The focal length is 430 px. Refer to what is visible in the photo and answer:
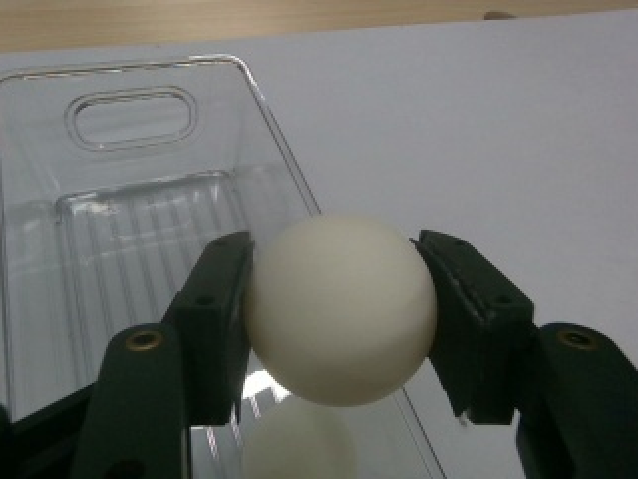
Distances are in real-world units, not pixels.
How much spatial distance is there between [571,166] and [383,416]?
0.233 m

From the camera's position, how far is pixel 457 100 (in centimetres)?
32.6

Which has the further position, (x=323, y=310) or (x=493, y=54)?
(x=493, y=54)

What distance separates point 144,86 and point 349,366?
0.161 meters

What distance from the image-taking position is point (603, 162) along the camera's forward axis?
0.326 m

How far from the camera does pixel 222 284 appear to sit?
74mm

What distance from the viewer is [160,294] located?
196mm

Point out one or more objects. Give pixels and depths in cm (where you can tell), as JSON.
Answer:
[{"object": "white ball", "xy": [339, 304], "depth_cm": 6.9}, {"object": "clear plastic bin", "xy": [30, 190]}]

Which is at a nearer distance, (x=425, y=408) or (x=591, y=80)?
(x=425, y=408)

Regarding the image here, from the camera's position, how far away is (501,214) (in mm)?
274

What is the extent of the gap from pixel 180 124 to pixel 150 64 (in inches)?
1.67

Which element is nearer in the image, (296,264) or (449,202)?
(296,264)

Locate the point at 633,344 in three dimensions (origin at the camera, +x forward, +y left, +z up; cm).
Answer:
(24.4, -17.0, -5.7)

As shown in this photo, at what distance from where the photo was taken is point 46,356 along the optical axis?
0.171 meters

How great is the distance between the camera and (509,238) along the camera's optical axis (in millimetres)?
265

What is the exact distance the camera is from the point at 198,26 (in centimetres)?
33.1

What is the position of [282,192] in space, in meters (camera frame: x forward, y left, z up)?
(0.243, 0.021, 0.026)

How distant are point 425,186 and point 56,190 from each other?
20.7 cm
